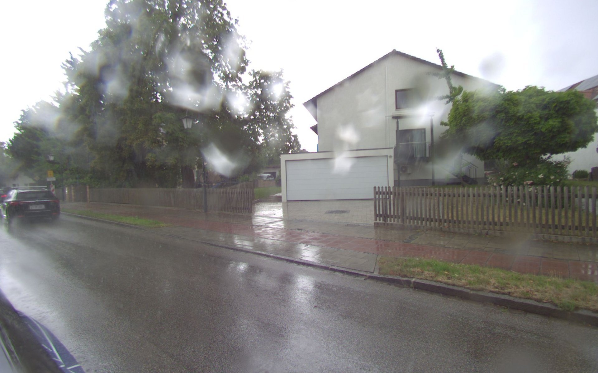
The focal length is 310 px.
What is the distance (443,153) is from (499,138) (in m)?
7.43

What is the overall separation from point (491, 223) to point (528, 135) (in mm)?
4086

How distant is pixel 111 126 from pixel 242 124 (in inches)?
358

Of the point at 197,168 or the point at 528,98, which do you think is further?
the point at 197,168

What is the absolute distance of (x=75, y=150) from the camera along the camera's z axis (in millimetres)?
22552

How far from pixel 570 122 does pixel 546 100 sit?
2.90ft

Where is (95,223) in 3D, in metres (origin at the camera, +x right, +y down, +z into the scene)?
(-8.27, 1.55, 12.89)

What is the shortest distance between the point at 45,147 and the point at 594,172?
47642 mm

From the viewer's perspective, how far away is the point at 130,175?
21190mm

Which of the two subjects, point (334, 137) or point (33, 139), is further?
point (33, 139)

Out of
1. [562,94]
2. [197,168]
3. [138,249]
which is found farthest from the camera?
[138,249]

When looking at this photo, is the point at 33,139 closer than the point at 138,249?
No

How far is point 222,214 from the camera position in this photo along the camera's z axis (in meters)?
13.3

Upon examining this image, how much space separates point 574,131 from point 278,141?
14258 millimetres

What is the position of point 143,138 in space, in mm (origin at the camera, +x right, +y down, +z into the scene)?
(-8537, -2587, 17533)

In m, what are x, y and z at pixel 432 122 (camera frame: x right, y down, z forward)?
(8.64, -3.84, 19.44)

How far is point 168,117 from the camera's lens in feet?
52.0

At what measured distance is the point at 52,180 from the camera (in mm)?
30410

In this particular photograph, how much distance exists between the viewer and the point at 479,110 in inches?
398

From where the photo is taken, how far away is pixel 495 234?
7.00m

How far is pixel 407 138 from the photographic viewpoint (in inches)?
850

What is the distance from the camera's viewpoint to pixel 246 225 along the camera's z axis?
1024 centimetres

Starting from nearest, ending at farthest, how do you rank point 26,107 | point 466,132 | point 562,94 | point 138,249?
point 562,94, point 466,132, point 138,249, point 26,107
